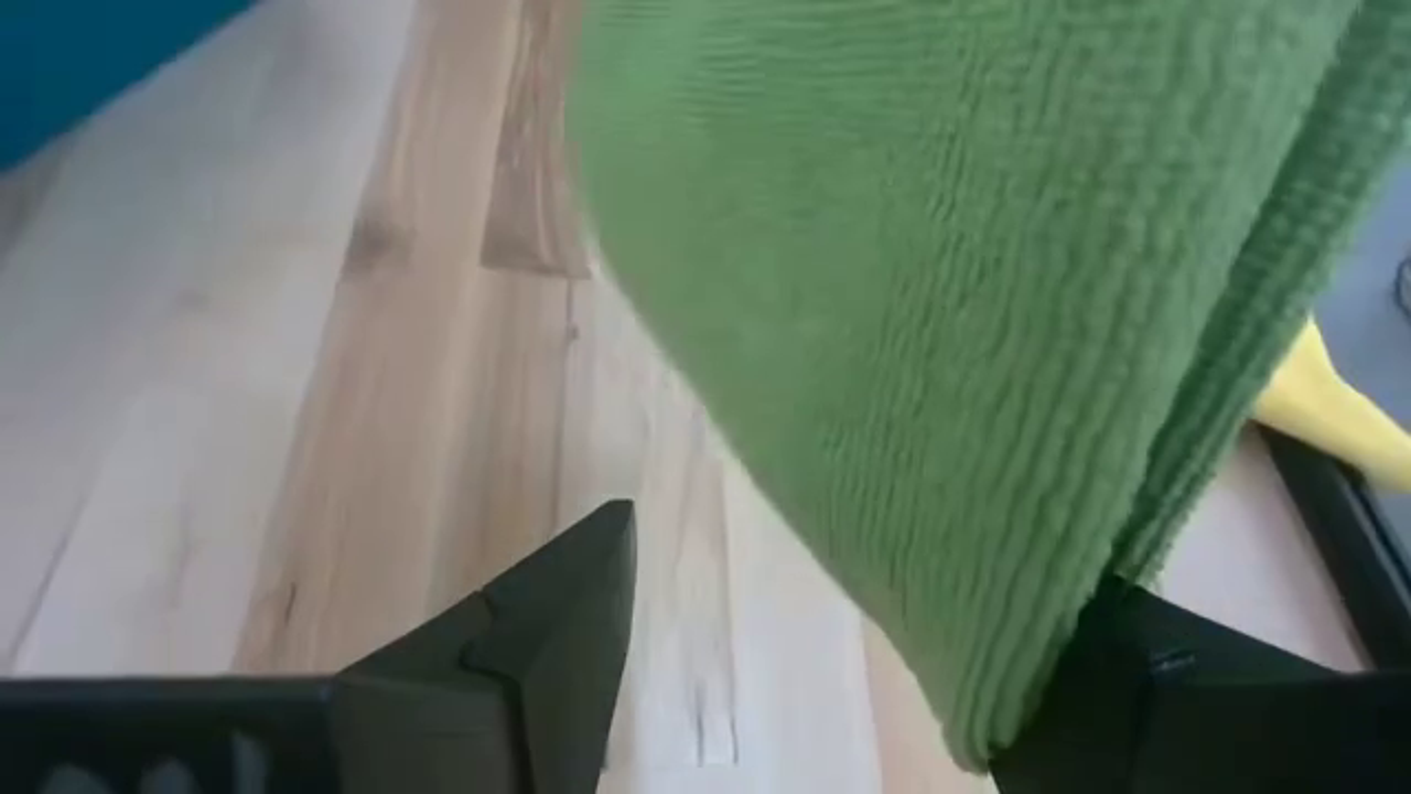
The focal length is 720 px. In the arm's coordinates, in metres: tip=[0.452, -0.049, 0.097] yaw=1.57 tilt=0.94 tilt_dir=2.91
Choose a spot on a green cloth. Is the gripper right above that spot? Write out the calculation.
Green cloth: pixel (977, 212)
Going straight down, the gripper lands at: (778, 521)
Error right in the picture ~ 0.002 m
Error up in the picture ~ 0.016 m
Picture right, in the arm's axes = (cos(yaw), sin(yaw)) = (cos(1.57), sin(1.57)) = (0.001, 1.000)
Picture up, in the arm's axes = (-sin(yaw), cos(yaw)) = (-1.000, 0.001)
Move = error right * picture right + error up * picture up = 0.002 * (0.001, 1.000) + 0.016 * (-1.000, 0.001) = (-0.016, 0.002) m
New position = tip + move = (0.452, -0.049) + (-0.016, 0.002) = (0.436, -0.047) m
Length of the move = sqrt((-0.016)**2 + 0.002**2) = 0.016 m
Lined up (within 0.02 m)? 0.016 < 0.02, so yes
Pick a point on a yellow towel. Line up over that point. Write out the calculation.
Yellow towel: pixel (1310, 406)
Going straight down, the gripper lands at: (778, 521)
Error right in the picture ~ 0.287 m
Error up in the picture ~ 0.116 m
Picture right, in the arm's axes = (cos(yaw), sin(yaw)) = (cos(1.57), sin(1.57)) = (0.001, 1.000)
Picture up, in the arm's axes = (-sin(yaw), cos(yaw)) = (-1.000, 0.001)
Move = error right * picture right + error up * picture up = 0.287 * (0.001, 1.000) + 0.116 * (-1.000, 0.001) = (-0.116, 0.287) m
New position = tip + move = (0.452, -0.049) + (-0.116, 0.287) = (0.336, 0.238) m
Length of the move = sqrt((-0.116)**2 + 0.287**2) = 0.310 m
Lined up before the move (within 0.02 m)? 0.310 >= 0.02, so no
